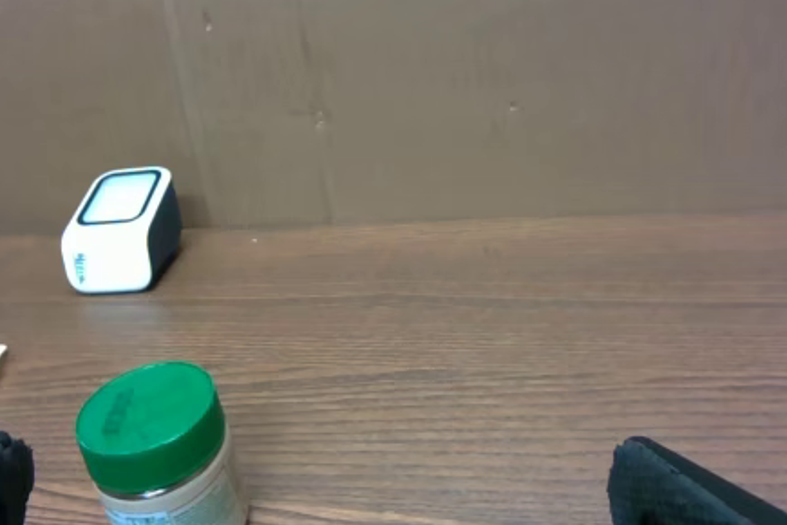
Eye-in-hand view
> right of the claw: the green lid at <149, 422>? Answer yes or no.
No
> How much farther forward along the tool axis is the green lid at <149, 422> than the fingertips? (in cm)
13.5 cm
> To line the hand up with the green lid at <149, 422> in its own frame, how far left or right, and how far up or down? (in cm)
8.3 cm to the left, then 11.0 cm down
